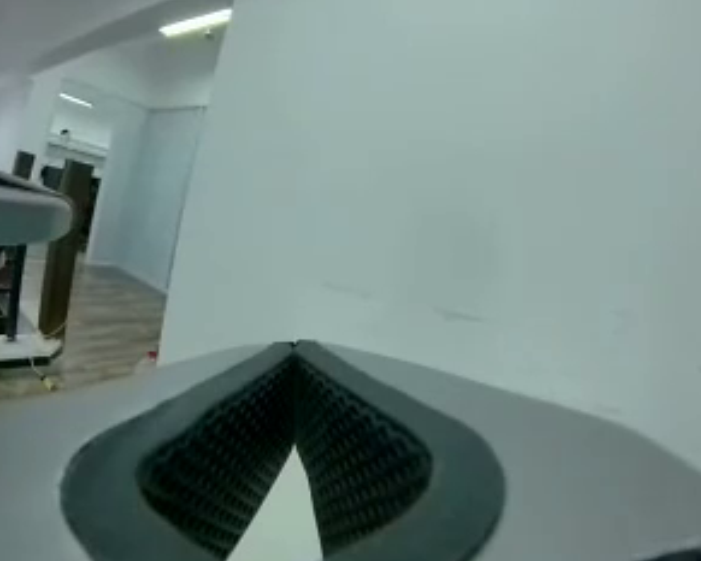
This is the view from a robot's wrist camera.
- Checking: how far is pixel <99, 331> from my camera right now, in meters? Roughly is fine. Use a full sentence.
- The depth of pixel <99, 331> is 2.7 metres.
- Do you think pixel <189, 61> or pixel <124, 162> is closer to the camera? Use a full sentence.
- Weighing pixel <189, 61> against pixel <124, 162> for camera distance, the nearer is pixel <189, 61>.
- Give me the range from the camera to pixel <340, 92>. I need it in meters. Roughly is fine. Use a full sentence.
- Seen from the camera, pixel <340, 92> lies at a depth of 1.0 metres.
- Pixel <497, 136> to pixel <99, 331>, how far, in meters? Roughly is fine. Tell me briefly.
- Straight-line distance, pixel <497, 136> to pixel <99, 331>: 3.2 metres.
